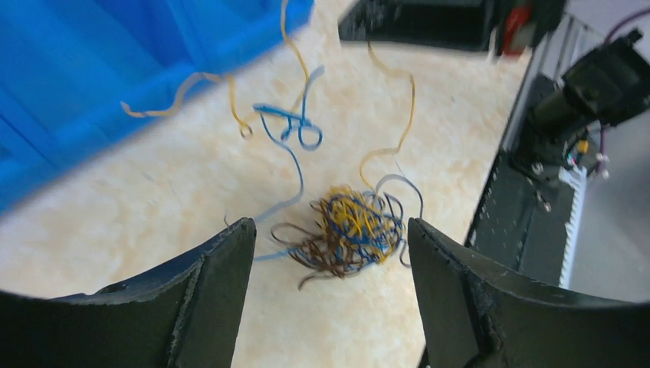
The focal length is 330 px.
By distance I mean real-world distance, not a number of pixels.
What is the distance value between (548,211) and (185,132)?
0.44 metres

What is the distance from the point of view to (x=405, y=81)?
448 millimetres

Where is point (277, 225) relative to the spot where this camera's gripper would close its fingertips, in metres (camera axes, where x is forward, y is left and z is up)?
(0.177, 0.052, -0.022)

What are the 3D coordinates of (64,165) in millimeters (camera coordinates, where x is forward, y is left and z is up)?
(268, 217, 15)

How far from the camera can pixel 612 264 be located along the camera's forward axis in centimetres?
41.2

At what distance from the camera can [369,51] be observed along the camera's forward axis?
452 millimetres

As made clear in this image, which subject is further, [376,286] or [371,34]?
[376,286]

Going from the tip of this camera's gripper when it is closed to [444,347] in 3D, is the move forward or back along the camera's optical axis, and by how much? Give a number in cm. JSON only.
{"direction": "back", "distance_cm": 4.9}

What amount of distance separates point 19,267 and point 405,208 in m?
0.35

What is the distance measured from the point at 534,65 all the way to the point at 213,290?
0.61 m

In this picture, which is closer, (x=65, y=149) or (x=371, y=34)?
(x=371, y=34)

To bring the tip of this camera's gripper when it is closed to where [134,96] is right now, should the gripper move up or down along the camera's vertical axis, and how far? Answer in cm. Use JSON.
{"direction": "up", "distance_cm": 9.4}

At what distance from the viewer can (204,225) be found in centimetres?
30.7

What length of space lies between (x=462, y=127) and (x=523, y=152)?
0.09m

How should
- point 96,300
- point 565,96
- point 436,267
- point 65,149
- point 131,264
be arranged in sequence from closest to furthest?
1. point 96,300
2. point 436,267
3. point 65,149
4. point 131,264
5. point 565,96

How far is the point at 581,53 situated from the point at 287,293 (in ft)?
2.15

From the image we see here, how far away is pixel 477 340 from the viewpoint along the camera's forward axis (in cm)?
7.7

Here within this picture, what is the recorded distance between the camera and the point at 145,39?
0.34 meters

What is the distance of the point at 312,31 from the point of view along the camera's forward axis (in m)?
0.44

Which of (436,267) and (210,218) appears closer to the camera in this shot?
(436,267)

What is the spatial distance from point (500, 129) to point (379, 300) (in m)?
0.30

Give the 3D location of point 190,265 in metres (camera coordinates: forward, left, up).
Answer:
(0.091, 0.039, -0.023)

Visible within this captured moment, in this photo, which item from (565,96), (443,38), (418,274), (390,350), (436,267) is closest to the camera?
(436,267)

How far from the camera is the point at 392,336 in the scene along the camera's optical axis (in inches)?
12.36

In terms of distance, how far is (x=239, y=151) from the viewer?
0.35m

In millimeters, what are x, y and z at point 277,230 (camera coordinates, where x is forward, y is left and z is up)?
(324, 52, -45)

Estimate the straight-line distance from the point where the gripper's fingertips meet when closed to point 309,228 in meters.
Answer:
0.19
